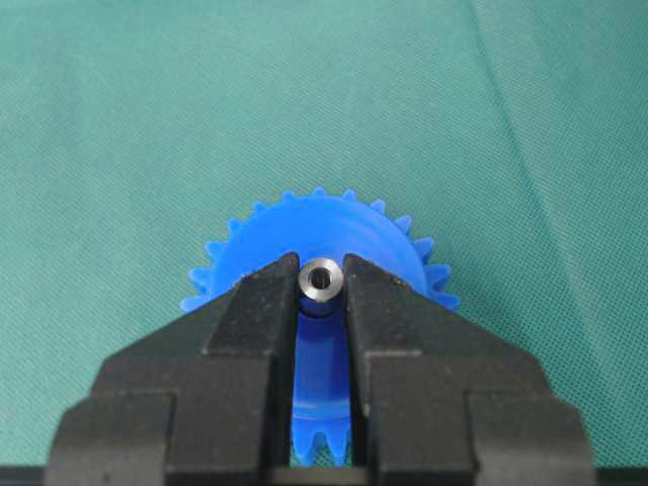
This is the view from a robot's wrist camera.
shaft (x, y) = x=322, y=276
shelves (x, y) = no shelves in view
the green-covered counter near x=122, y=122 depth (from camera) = 24.7cm
